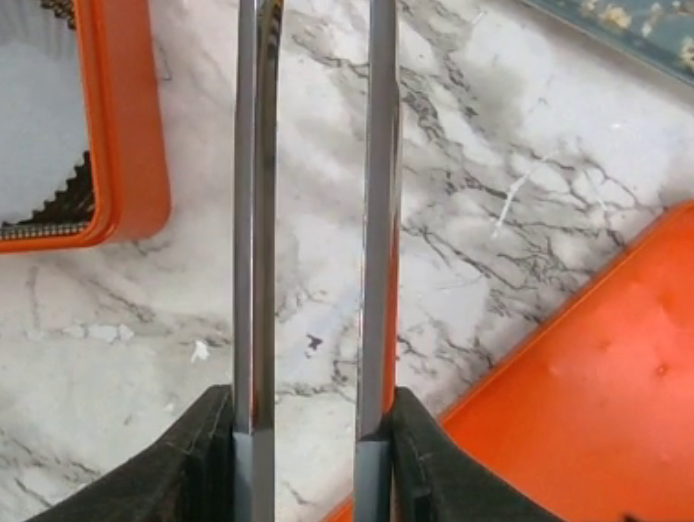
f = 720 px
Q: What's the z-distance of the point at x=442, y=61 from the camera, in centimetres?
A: ~27.4 centimetres
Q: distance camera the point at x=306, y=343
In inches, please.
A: ~11.3 inches
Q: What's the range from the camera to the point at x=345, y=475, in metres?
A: ~0.289 metres
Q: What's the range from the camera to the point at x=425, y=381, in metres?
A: ~0.283 metres
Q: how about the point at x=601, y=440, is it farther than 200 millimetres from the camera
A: Yes
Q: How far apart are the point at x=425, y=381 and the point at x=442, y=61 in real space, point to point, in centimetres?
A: ~12.3 centimetres
